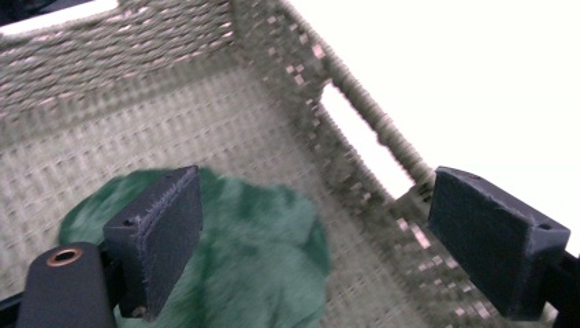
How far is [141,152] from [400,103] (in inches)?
9.76

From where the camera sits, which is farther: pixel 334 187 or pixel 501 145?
pixel 501 145

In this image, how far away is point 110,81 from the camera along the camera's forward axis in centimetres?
27.6

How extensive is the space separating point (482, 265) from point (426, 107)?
0.831 feet

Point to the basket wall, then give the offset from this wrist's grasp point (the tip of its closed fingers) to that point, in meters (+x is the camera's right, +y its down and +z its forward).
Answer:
(328, 129), offset (0.017, -0.032, 0.093)

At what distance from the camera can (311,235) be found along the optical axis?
0.597ft

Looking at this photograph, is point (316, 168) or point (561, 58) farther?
point (561, 58)

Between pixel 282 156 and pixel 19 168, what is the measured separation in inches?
8.35

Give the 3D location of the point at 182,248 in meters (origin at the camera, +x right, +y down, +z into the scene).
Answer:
(-0.031, 0.025, 0.087)

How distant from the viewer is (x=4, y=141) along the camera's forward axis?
24.6 cm

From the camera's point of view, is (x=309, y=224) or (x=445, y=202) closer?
(x=445, y=202)

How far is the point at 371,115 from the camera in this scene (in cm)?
15.6

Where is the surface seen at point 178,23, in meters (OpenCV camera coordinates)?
(-0.101, -0.127, 0.266)

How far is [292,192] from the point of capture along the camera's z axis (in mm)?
191

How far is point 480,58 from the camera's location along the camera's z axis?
0.339m

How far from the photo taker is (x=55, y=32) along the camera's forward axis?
0.223m

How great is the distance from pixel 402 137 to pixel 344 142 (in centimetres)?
5.4

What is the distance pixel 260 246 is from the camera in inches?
6.71
